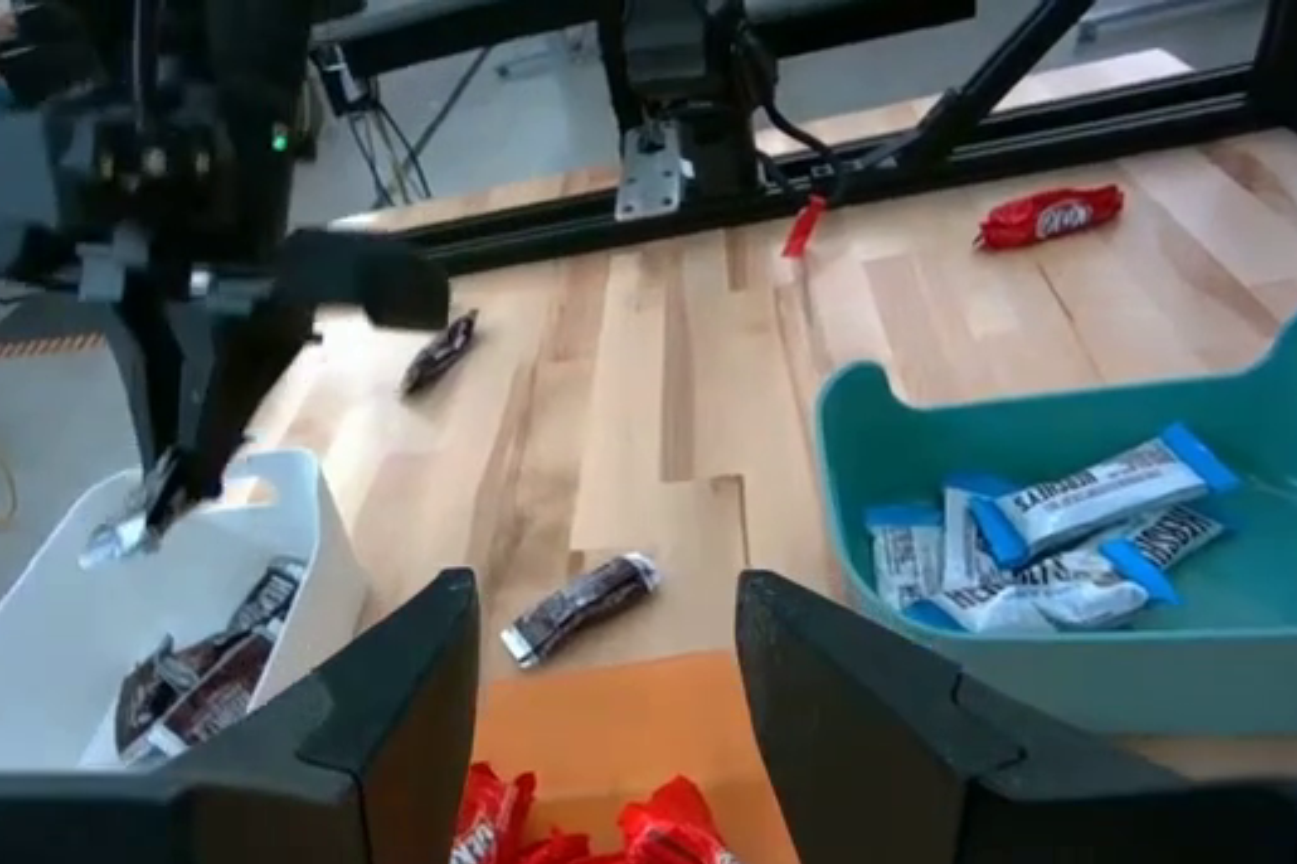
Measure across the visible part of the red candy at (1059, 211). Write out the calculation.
Real span ~ 8.6 cm
Edge pixels: (981, 233), (1121, 194)
Span in the image = sqrt((1121 - 981)**2 + (233 - 194)**2) = 145 px
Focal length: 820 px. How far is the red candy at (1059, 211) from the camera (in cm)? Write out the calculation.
Depth = focal length * real span / span in the image = 820 * 8.6 / 145 = 48.6 cm
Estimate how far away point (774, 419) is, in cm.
44.4
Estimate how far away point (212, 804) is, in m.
0.038
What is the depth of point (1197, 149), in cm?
53.8
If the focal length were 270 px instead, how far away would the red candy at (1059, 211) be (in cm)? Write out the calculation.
Depth = focal length * real span / span in the image = 270 * 8.6 / 145 = 16.0 cm
